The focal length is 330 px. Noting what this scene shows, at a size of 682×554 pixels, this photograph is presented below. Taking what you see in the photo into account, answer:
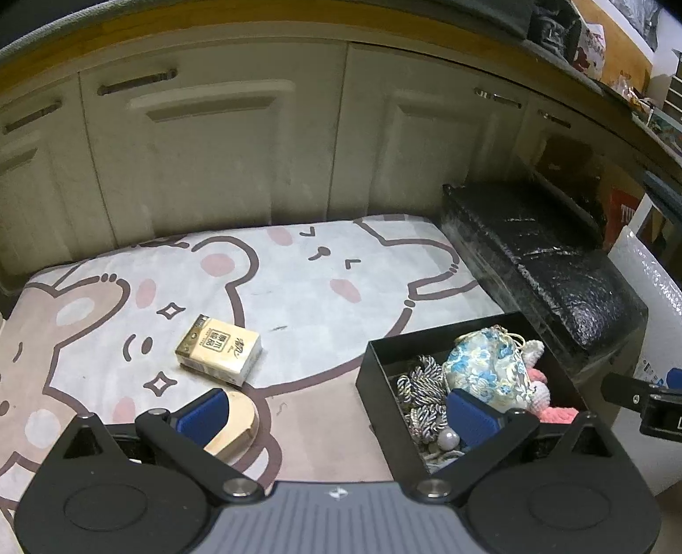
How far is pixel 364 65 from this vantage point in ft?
1.268

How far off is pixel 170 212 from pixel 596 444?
1.734ft

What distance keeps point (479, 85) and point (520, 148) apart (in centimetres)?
18.1

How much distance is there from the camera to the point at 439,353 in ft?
1.091

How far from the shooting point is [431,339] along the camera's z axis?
0.310 m

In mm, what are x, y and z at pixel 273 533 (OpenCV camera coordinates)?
(-12, 44, 43)

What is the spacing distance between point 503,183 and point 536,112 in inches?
6.69

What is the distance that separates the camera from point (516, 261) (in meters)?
0.412

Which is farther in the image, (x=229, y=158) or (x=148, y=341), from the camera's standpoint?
(x=229, y=158)

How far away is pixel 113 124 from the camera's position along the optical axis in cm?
32.5

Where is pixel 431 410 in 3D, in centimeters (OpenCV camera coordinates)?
(8.2, 11.9, 27.2)

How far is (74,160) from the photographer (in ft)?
1.078

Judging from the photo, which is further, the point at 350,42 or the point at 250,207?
the point at 250,207

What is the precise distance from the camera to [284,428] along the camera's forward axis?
27.5 centimetres

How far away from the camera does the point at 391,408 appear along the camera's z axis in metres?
0.244

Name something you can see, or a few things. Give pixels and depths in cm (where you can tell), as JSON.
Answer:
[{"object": "black open box", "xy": [382, 359]}, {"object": "tissue pack", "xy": [218, 350], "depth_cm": 30.0}, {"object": "black wrapped case", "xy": [546, 257], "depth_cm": 41.6}, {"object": "pearl bead", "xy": [446, 439]}, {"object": "pale wooden block", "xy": [236, 423], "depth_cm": 25.1}, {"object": "cartoon-print mat", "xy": [293, 275], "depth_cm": 43.1}]

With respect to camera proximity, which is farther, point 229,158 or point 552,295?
point 229,158

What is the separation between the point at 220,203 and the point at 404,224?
303 mm
